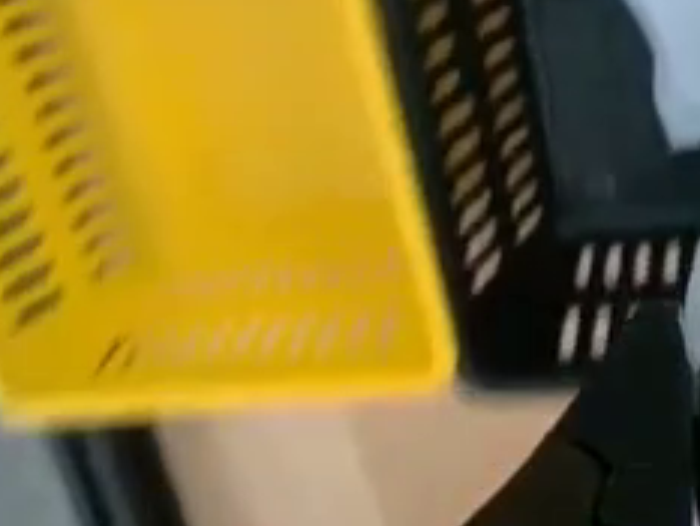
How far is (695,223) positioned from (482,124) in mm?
60

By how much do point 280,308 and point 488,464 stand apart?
0.076 m

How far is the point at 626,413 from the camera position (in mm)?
77

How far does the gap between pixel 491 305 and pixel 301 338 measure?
4.6 centimetres

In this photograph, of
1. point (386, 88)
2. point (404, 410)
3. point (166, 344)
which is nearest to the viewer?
point (386, 88)

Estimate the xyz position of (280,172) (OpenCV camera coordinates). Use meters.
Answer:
(-0.016, -0.023, 0.256)

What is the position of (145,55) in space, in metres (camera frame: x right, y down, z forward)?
(-0.049, -0.052, 0.255)

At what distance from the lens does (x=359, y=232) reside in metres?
0.252

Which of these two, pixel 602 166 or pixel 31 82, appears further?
pixel 31 82

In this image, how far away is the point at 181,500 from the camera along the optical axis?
1.047 feet

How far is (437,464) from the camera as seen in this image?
280 mm

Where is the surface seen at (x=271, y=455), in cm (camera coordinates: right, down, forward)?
(-2.0, 5.5, 29.9)

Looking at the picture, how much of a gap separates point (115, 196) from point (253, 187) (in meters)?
0.036

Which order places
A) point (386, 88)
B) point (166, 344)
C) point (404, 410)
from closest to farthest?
point (386, 88) < point (166, 344) < point (404, 410)

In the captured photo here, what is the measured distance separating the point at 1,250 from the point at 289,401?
0.076m

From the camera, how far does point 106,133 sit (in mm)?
265

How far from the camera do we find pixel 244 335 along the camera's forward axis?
0.238m

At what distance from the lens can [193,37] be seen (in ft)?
0.815

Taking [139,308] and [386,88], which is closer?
[386,88]

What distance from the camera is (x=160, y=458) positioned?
31.4 cm

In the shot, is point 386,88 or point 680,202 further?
point 680,202

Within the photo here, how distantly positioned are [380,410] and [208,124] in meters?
0.089

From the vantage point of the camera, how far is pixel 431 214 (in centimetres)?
18.5
